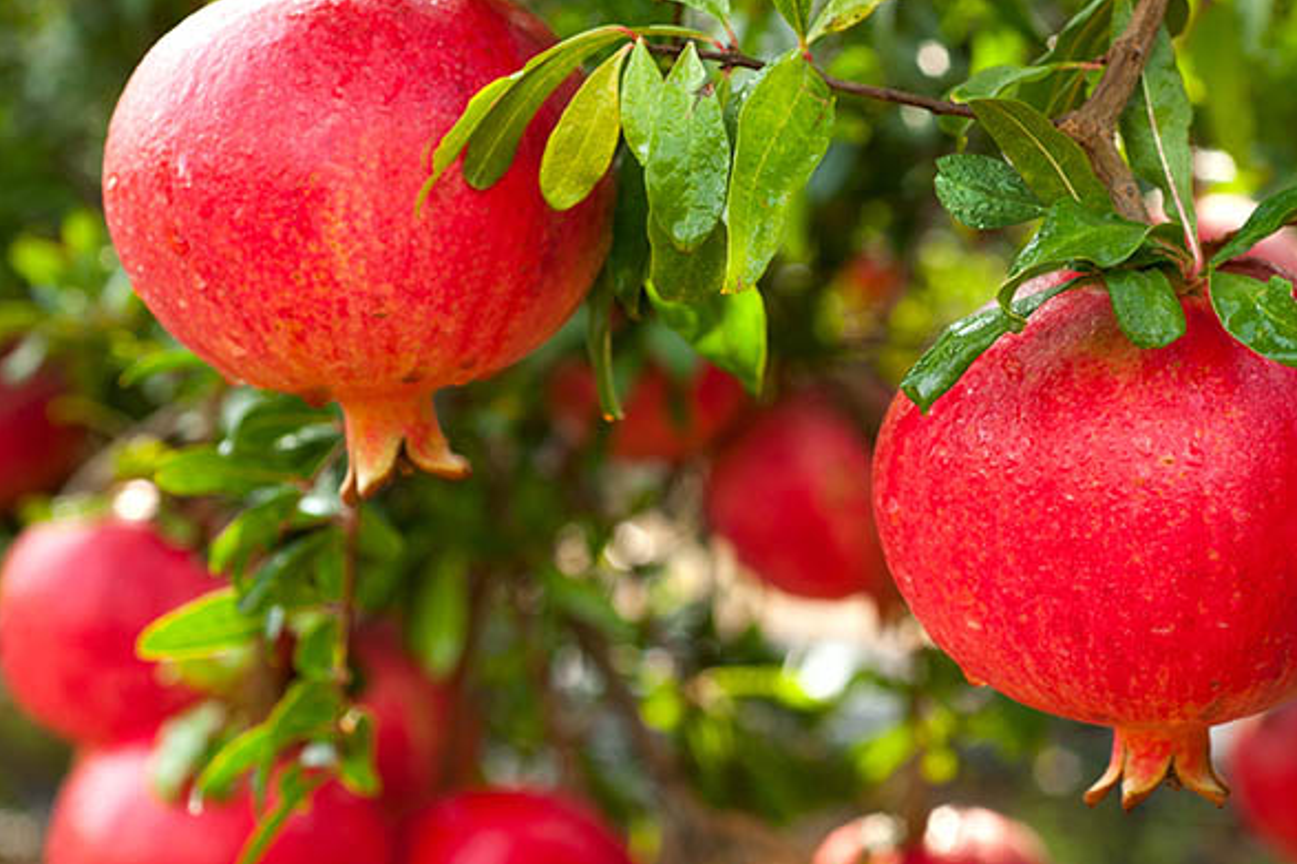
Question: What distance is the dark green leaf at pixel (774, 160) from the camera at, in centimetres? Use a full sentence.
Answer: The distance between the lens and the dark green leaf at pixel (774, 160) is 45.5 centimeters.

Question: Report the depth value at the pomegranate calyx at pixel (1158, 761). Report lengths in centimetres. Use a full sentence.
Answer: Along the camera's viewing axis, the pomegranate calyx at pixel (1158, 761) is 49.3 centimeters out.

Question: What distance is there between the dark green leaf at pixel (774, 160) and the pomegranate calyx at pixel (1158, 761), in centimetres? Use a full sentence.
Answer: The 3D distance between the dark green leaf at pixel (774, 160) and the pomegranate calyx at pixel (1158, 761) comes to 13.4 centimeters.

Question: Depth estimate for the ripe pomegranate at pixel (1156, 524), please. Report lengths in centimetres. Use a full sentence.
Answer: Measured from the camera, the ripe pomegranate at pixel (1156, 524) is 44.9 centimeters away.

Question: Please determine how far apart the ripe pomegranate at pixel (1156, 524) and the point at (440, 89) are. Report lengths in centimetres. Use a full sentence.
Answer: The straight-line distance between the ripe pomegranate at pixel (1156, 524) and the point at (440, 89) is 15.0 centimeters.

